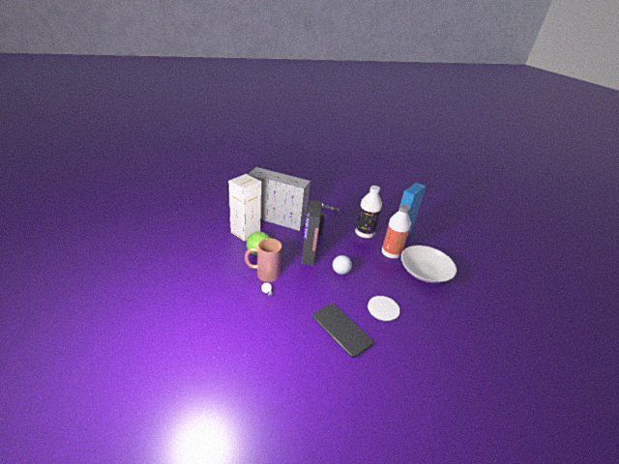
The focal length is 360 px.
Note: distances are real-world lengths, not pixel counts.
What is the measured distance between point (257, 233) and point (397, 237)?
0.436 meters

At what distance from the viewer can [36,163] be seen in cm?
143.7

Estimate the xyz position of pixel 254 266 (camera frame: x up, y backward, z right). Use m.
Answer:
(-0.099, -1.028, -0.157)

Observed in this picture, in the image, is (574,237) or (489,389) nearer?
(489,389)

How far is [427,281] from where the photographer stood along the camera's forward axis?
1.056 m

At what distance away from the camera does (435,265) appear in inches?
45.30

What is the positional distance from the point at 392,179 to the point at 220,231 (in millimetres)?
847

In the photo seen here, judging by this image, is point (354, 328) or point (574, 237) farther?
point (574, 237)

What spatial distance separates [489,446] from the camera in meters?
0.712

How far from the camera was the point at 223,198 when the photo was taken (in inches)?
53.67

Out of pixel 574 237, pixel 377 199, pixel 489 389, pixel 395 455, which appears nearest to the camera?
pixel 395 455

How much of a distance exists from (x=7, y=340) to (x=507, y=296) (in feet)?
4.260

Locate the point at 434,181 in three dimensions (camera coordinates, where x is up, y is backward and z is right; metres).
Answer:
(0.237, -1.668, 0.585)

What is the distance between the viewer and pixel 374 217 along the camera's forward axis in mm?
1199

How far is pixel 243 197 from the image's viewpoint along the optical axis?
42.18 inches

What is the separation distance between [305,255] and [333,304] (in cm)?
18.7

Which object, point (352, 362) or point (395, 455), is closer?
point (395, 455)

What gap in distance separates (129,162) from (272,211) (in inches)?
28.89

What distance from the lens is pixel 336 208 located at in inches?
53.54

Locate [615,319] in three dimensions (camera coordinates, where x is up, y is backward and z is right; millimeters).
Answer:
(-255, -1039, 890)

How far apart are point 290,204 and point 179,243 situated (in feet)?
1.233

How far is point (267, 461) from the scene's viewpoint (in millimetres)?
650

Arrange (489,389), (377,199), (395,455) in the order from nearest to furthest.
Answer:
(395,455) < (489,389) < (377,199)
